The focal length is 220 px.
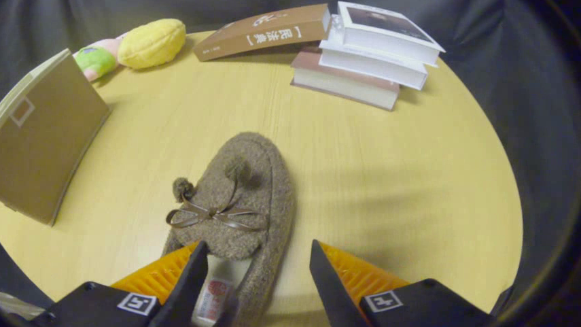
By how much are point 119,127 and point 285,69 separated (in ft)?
1.01

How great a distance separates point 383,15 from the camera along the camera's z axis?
325 millimetres

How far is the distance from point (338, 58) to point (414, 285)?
32.4cm

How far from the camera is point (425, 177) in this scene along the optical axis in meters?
0.26

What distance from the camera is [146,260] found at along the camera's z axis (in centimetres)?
19.4

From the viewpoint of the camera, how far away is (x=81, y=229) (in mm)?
199

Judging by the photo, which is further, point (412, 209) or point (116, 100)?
point (116, 100)

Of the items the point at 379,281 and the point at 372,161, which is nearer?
the point at 379,281

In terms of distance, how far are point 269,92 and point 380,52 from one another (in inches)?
7.60

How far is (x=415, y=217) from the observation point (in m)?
0.23

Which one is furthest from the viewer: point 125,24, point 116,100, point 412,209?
point 125,24

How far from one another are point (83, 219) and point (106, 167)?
0.332ft

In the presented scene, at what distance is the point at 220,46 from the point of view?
33.8 cm

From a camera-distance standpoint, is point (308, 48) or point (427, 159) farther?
point (308, 48)

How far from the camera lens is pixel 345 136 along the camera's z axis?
28.6 cm

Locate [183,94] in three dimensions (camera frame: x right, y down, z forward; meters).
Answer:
(-0.176, -0.135, 0.326)

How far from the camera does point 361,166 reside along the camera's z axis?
0.27 meters

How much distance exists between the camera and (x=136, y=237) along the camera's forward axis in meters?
0.21

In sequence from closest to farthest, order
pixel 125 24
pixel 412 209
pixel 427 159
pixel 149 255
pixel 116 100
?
pixel 149 255
pixel 412 209
pixel 427 159
pixel 116 100
pixel 125 24

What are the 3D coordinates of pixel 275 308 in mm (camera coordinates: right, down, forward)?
(-10, 168, 181)

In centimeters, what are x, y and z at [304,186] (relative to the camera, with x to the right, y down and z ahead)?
(1.6, 3.0, 25.0)

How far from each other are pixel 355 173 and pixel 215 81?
28.1 centimetres

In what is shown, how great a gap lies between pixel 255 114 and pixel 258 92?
0.05m
